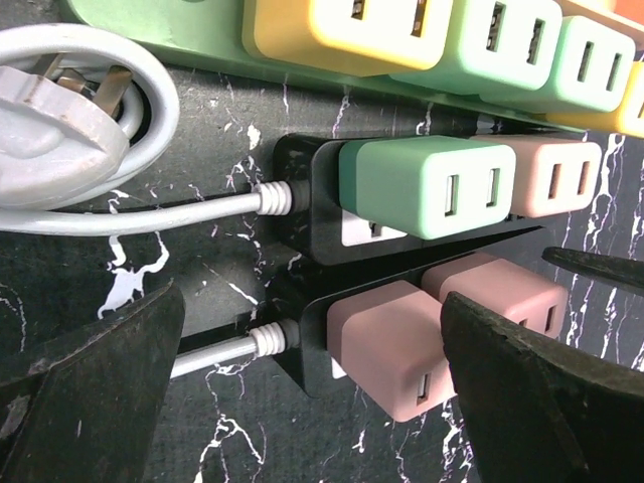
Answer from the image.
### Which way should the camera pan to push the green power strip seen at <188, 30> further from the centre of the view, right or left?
Right

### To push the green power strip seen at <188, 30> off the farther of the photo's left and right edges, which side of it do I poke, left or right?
Left

